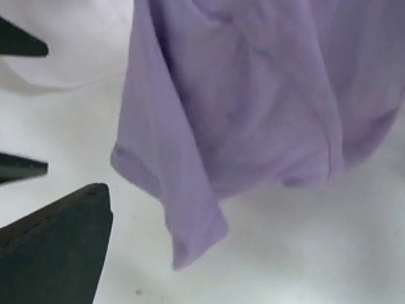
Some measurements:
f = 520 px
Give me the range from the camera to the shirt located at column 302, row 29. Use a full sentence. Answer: The shirt located at column 302, row 29 sits 24.3 centimetres from the camera.
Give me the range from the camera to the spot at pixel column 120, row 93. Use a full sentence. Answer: The spot at pixel column 120, row 93 sits 63.9 centimetres from the camera.
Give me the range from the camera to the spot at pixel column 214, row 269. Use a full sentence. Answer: The spot at pixel column 214, row 269 sits 52.9 centimetres from the camera.
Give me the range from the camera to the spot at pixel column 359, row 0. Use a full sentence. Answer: The spot at pixel column 359, row 0 sits 29.3 centimetres from the camera.
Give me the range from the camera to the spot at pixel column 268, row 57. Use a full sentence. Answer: The spot at pixel column 268, row 57 sits 25.7 centimetres from the camera.
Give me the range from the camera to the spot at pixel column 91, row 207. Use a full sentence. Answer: The spot at pixel column 91, row 207 sits 14.0 centimetres from the camera.
